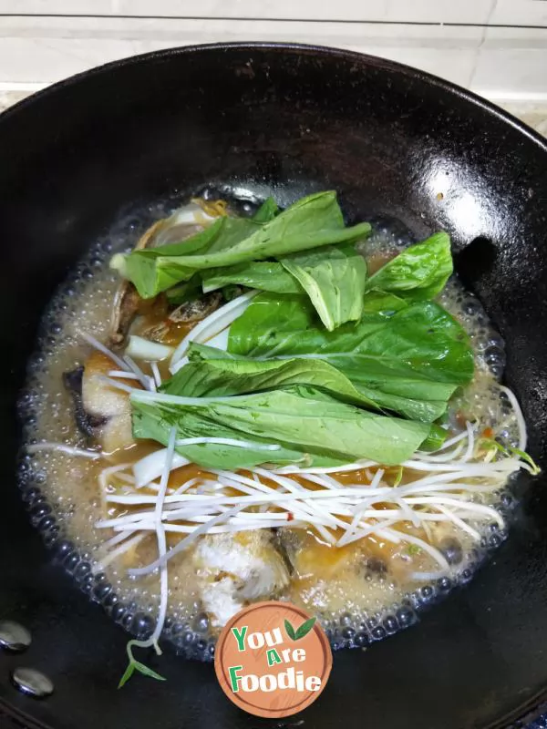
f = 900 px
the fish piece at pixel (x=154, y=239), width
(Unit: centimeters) 4.5 centimeters.
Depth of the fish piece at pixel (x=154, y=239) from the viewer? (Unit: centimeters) 39.5 centimeters.
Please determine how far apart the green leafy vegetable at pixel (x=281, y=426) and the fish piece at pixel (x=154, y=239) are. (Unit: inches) 4.3 inches.
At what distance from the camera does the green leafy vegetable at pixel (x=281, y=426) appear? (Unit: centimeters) 34.6 centimeters.
